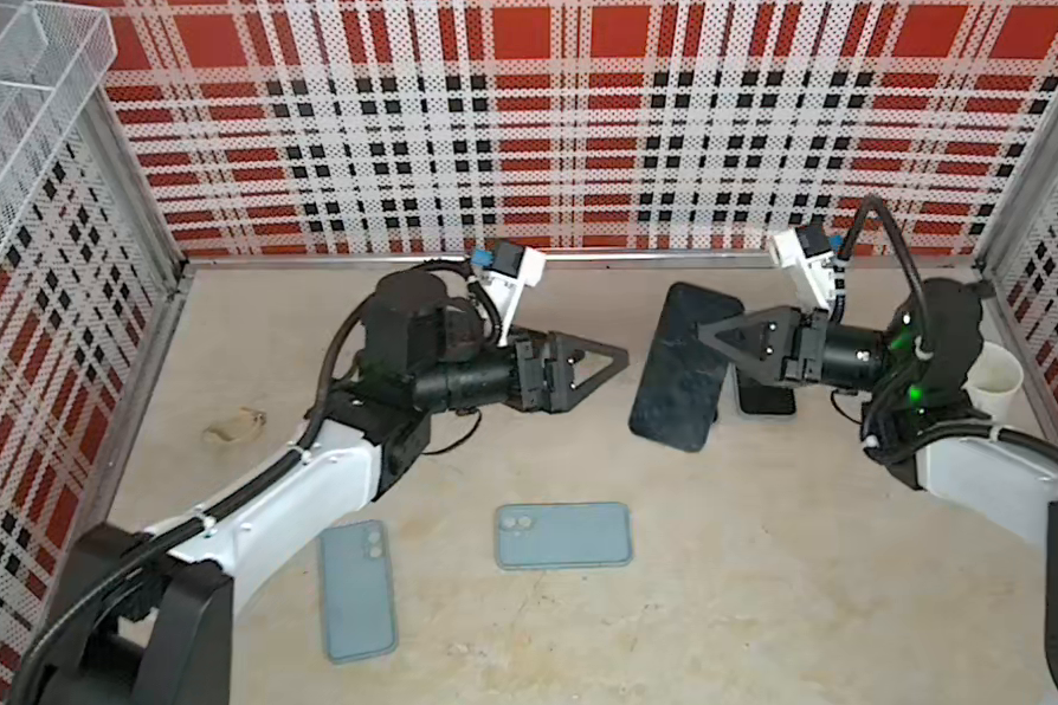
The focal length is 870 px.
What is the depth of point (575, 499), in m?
0.984
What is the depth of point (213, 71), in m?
1.042
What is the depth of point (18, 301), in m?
0.934
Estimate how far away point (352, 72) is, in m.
1.050
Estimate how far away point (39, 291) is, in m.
0.974
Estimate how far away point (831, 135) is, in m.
1.133
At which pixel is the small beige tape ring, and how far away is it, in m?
(246, 429), 1.041 m
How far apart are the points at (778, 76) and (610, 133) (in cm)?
21.9
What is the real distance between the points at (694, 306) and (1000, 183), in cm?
65.1
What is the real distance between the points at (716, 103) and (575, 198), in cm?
23.9
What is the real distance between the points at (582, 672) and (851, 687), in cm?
26.7
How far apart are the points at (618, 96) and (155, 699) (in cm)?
85.7
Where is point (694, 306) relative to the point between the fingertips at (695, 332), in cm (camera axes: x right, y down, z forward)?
-0.1, -2.4, 0.3
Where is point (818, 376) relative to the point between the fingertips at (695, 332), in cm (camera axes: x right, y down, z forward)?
9.2, 3.7, -5.9
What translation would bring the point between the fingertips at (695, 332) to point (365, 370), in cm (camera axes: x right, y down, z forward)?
-27.8, 3.1, -9.3
